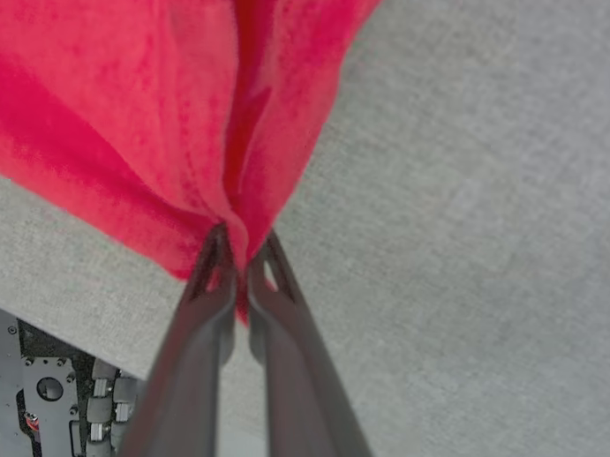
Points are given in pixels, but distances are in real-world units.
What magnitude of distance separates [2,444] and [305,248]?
400 mm

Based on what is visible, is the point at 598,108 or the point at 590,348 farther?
the point at 590,348

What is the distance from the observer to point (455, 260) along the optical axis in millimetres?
157

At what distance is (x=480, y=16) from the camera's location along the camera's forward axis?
13.4 centimetres

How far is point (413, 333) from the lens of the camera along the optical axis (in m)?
0.165

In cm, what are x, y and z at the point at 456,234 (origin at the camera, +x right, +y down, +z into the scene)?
(5.0, 0.2, 15.5)

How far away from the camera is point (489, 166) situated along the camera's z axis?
0.487 ft

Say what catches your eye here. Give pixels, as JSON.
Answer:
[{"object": "red hem", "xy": [70, 30]}]

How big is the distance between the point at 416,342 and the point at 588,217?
0.231 feet

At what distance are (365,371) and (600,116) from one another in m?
0.115

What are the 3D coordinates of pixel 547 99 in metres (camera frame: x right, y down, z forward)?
(0.074, -0.040, 0.144)

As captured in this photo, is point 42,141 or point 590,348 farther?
point 590,348

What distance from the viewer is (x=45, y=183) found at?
0.448 ft

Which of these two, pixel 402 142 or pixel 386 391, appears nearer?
pixel 402 142

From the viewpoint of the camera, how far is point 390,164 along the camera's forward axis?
145mm

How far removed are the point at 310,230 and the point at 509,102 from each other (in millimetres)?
73

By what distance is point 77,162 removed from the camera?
0.444 ft

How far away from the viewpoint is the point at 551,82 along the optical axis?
0.142 m
